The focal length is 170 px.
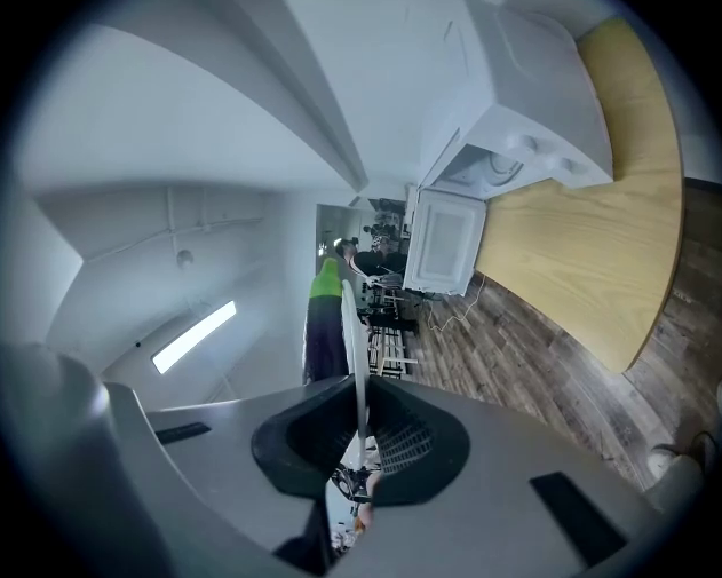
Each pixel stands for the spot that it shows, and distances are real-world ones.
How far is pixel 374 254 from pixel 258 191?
6.633 ft

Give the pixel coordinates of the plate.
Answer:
(356, 340)

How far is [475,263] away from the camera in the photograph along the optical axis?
22.66 inches

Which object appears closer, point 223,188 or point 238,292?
point 223,188

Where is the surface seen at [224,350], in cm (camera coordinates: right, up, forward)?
(-213.4, -96.7, 223.4)

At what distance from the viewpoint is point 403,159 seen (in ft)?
3.92

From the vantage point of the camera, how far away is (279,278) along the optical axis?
3113mm

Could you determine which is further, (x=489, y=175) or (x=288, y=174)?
(x=288, y=174)

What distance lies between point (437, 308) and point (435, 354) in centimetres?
75.2

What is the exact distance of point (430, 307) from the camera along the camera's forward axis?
3.09 metres

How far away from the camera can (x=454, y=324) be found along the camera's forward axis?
205.8cm

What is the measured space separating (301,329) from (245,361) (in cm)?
126.7

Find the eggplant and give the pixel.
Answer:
(327, 329)

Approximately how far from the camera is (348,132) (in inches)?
32.60

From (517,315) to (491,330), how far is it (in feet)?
1.14

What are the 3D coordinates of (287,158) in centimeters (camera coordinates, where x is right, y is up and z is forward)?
(-47.1, 83.4, 90.9)

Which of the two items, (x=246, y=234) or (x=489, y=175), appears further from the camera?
(x=246, y=234)

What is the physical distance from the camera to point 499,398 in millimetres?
1009

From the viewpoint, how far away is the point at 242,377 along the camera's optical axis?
8.385 ft
